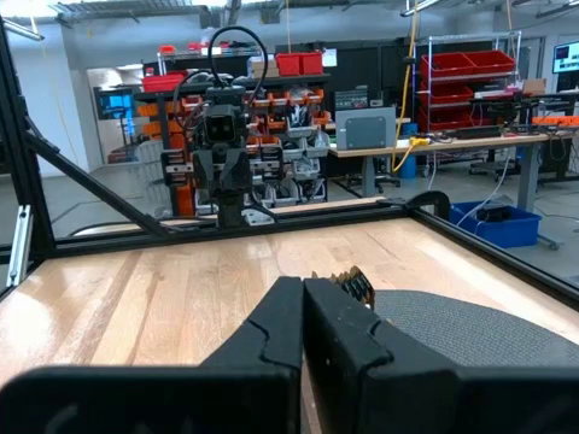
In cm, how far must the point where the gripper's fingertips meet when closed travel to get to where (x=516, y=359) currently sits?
36.3

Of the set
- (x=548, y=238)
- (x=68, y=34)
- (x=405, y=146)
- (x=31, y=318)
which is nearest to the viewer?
(x=31, y=318)

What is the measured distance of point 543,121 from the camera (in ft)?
8.693

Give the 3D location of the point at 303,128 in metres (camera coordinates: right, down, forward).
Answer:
(0.067, -0.461, 2.047)

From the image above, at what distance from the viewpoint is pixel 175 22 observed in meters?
4.267

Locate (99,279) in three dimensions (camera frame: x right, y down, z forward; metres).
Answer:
(-0.292, 0.095, 0.577)

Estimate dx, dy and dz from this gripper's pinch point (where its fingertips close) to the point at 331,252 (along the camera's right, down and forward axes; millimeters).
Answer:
(64, 39, 535)

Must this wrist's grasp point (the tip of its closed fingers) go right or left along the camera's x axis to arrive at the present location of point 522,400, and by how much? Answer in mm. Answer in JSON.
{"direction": "right", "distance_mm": 19}

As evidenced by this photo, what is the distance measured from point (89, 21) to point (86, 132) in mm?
1209

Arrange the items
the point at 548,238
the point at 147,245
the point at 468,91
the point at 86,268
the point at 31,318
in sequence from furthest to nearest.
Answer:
the point at 468,91
the point at 548,238
the point at 147,245
the point at 86,268
the point at 31,318

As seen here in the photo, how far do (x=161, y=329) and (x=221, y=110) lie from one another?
0.317 meters

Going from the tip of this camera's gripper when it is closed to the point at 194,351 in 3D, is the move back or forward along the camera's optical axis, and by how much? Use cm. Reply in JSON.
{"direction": "forward", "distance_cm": 29.4}

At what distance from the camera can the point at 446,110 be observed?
3.588 m

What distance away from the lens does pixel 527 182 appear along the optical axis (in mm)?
2827

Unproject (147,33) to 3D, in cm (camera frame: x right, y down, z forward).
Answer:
(-159.0, -206.0, 424.7)

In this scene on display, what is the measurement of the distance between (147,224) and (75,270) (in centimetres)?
15.2

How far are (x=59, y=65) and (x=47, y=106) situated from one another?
46.8 centimetres

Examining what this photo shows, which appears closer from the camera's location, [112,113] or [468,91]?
[468,91]

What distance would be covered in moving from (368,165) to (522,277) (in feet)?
6.617

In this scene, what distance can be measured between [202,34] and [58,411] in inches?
192.17

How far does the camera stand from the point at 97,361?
1.277 ft

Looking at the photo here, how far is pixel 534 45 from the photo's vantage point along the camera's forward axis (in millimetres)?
4389

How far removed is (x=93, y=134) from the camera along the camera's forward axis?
4.227 metres

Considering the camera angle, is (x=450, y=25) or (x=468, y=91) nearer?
(x=468, y=91)

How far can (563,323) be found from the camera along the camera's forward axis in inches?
17.14

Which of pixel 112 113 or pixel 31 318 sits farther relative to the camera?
pixel 112 113

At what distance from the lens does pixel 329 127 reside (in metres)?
2.322
